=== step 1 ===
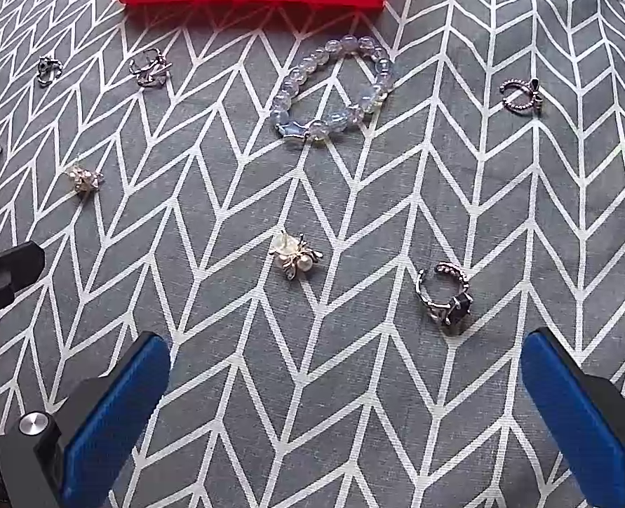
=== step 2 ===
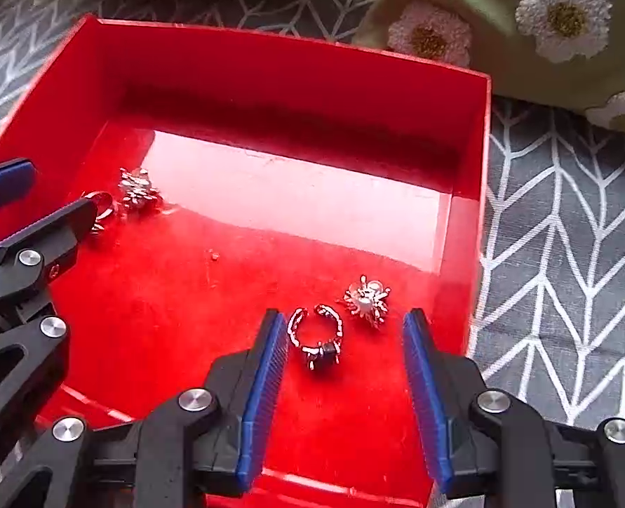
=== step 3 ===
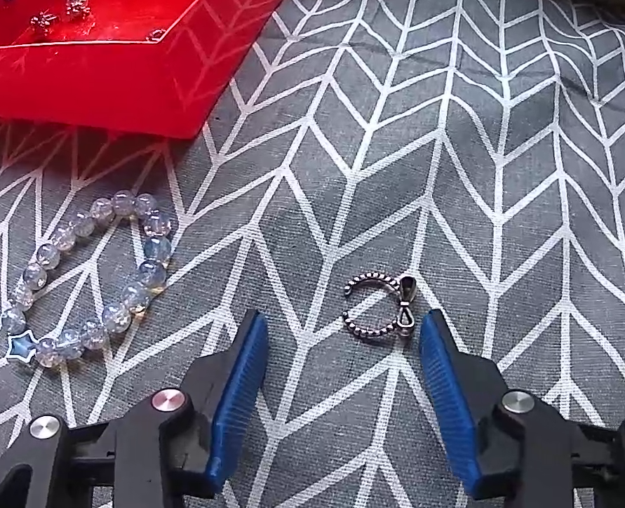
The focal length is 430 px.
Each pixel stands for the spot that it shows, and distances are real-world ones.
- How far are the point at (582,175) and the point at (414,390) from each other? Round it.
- about 5in
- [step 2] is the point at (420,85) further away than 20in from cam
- nope
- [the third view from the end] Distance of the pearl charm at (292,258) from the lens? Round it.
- about 7in
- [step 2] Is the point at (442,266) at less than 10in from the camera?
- yep
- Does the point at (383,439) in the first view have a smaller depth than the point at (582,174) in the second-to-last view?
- yep
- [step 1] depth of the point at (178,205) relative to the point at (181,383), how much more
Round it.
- about 1in
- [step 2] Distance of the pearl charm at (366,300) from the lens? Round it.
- about 7in
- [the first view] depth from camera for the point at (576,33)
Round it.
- about 9in
